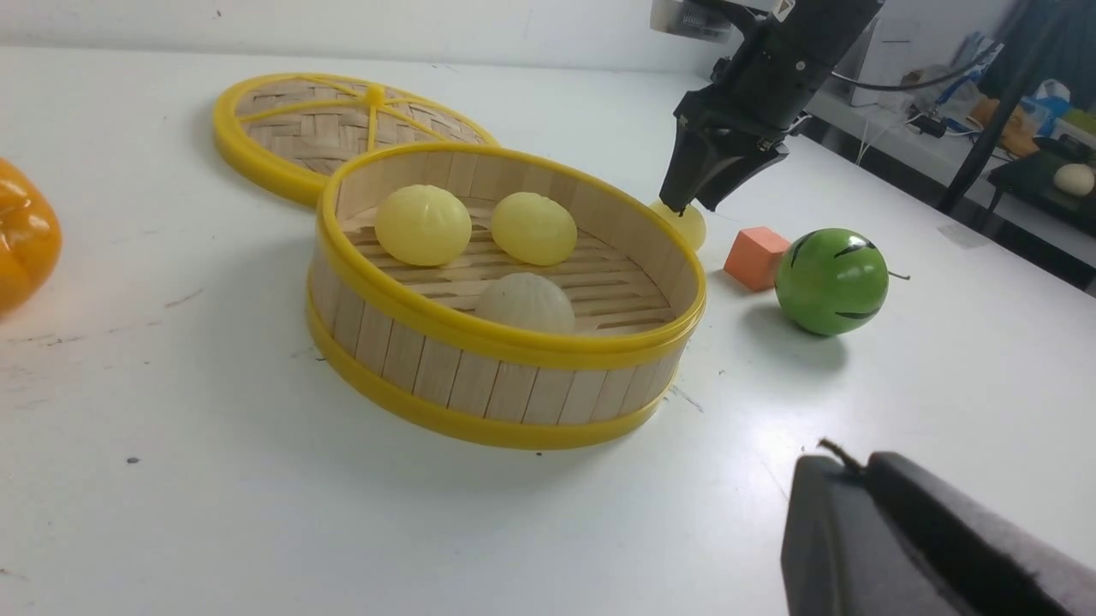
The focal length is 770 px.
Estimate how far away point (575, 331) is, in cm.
43.8
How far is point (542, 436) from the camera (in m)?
0.39
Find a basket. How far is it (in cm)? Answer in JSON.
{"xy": [503, 386], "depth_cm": 36.4}
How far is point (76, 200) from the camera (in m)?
0.45
